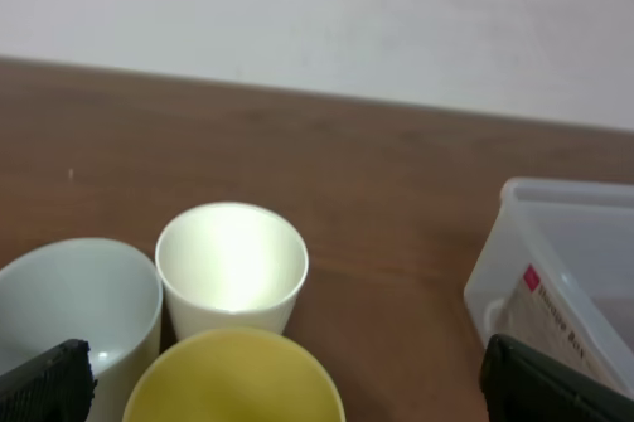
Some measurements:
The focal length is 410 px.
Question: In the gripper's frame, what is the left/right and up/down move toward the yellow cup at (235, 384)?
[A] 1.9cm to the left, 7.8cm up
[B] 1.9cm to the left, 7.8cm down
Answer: B

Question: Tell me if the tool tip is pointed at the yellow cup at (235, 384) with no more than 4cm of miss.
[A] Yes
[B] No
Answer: B

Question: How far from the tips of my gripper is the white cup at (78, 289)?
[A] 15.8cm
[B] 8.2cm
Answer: A

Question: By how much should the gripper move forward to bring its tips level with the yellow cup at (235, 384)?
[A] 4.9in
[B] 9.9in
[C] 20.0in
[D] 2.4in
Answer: D

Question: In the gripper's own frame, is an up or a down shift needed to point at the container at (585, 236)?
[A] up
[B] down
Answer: B

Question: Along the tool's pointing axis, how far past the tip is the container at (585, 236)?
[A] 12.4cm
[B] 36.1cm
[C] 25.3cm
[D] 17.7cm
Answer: D

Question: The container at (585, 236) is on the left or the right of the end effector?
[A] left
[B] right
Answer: B

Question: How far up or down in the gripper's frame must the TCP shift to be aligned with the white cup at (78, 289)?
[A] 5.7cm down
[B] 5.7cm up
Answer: A

